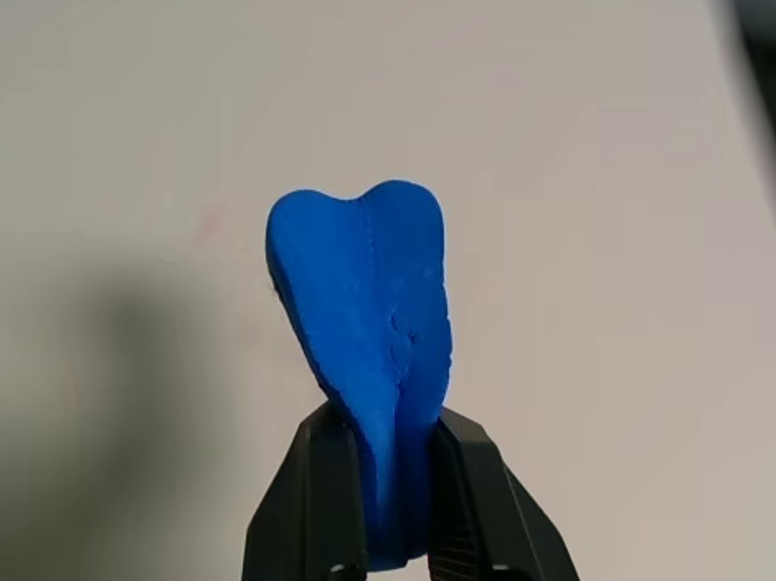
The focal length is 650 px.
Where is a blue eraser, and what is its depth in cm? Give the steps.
Pixel: (354, 263)
Endpoints: (351, 200), (387, 568)
Apparent size = sqrt((387 - 351)**2 + (568 - 200)**2) = 370 px
True size ~ 6.6 cm
Distance = focal length * true size / apparent size = 650 * 6.6 / 370 = 11.6 cm
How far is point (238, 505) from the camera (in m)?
0.218
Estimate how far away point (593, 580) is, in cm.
25.7
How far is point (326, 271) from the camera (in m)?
0.116
